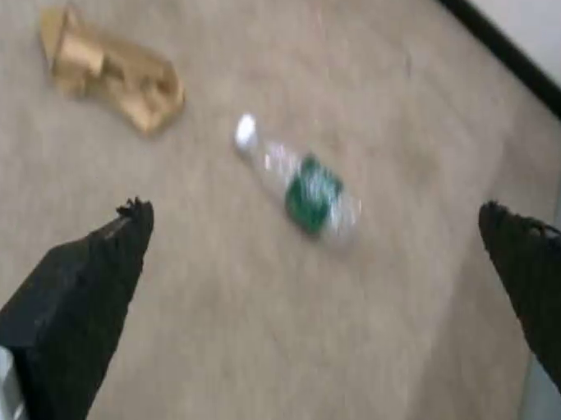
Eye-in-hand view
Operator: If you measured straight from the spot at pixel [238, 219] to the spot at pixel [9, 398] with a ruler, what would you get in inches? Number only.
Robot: 16.6
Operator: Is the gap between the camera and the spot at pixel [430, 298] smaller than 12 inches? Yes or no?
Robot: no
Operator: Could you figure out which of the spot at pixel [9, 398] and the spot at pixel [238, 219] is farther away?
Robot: spot at pixel [238, 219]
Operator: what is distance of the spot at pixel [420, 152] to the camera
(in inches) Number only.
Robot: 28.1
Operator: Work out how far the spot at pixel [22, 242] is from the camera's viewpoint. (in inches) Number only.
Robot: 14.9
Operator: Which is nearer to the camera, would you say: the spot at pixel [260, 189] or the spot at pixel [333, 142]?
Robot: spot at pixel [260, 189]
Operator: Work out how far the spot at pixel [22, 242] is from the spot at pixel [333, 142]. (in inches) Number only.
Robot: 16.8
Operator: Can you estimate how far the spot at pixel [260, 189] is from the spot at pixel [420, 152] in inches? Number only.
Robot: 13.3
